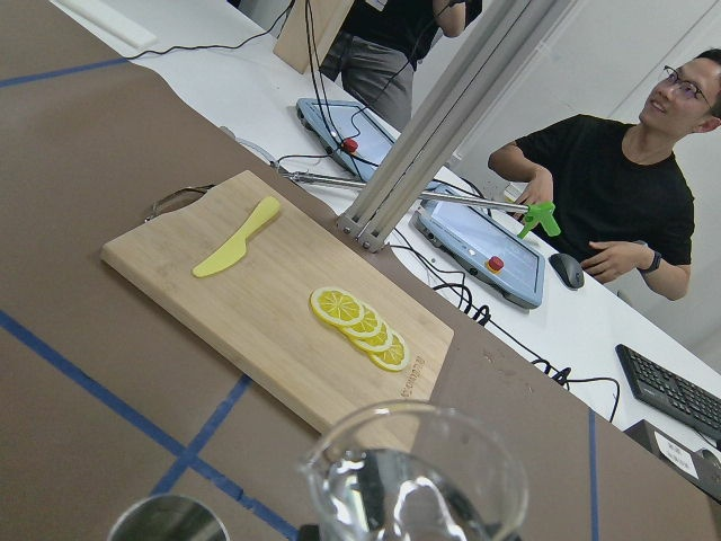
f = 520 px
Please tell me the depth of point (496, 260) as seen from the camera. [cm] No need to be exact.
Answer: That's 100 centimetres.
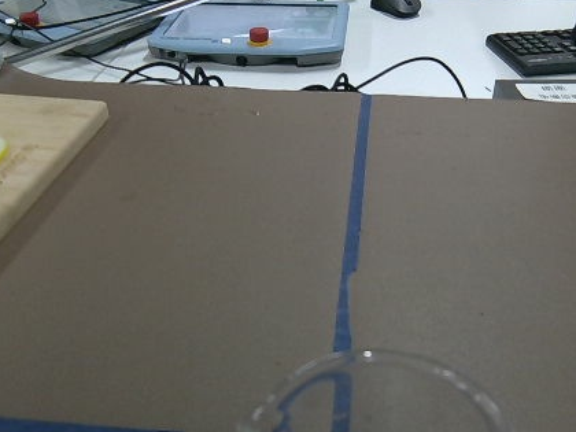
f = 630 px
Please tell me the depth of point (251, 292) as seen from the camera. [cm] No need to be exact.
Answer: That's 39 centimetres.
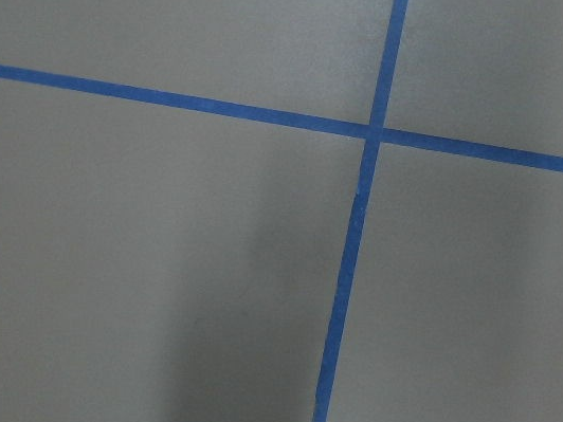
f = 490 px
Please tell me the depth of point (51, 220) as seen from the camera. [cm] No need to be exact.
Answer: That's 36 centimetres.
